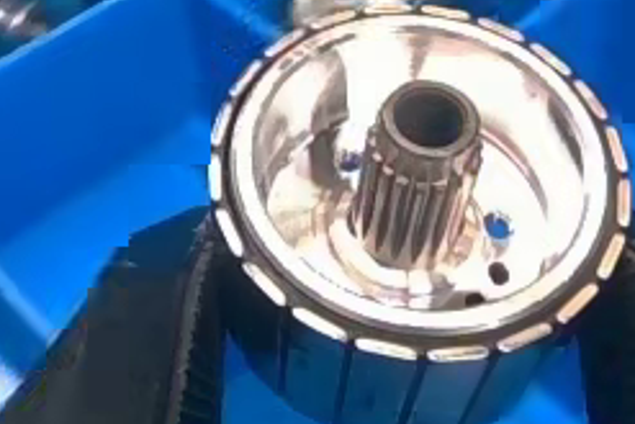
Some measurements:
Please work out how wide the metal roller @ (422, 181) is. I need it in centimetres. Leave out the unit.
3.5
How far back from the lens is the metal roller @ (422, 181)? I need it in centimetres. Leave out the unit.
8.2
